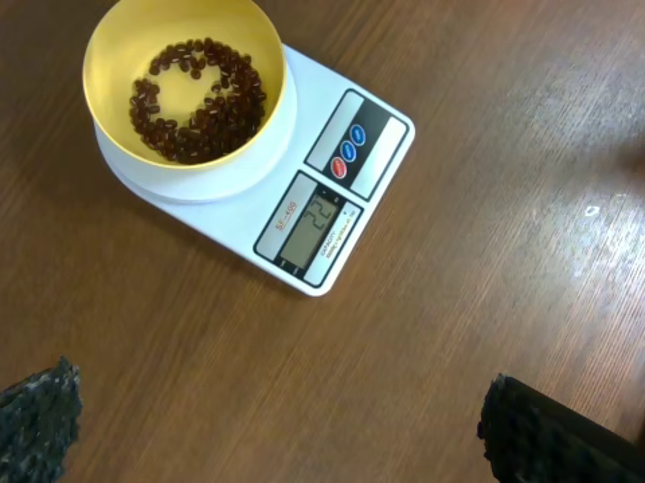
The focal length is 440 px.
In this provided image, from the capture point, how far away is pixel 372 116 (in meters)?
0.329

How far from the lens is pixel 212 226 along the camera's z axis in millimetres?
301

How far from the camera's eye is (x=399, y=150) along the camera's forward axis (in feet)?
1.088

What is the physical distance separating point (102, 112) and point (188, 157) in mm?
58

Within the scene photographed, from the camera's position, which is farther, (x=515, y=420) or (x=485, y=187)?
(x=485, y=187)

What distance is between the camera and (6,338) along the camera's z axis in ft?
0.982

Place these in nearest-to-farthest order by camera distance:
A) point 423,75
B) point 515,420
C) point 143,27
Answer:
1. point 515,420
2. point 143,27
3. point 423,75

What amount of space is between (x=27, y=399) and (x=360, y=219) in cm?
26.4

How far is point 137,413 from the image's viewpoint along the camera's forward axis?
0.301 m

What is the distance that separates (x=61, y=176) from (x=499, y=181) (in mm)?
340

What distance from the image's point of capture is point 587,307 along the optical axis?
1.131ft

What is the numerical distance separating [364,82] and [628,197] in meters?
0.227

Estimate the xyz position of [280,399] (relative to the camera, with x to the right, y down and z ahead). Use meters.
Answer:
(-0.031, 0.114, 0.313)

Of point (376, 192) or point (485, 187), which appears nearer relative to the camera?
point (376, 192)

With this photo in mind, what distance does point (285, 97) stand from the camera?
1.005 ft

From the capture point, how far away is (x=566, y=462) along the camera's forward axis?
7.6cm

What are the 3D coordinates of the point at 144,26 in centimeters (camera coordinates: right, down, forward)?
(-11.5, -14.0, 27.2)

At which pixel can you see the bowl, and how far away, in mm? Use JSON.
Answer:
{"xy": [188, 91], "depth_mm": 291}
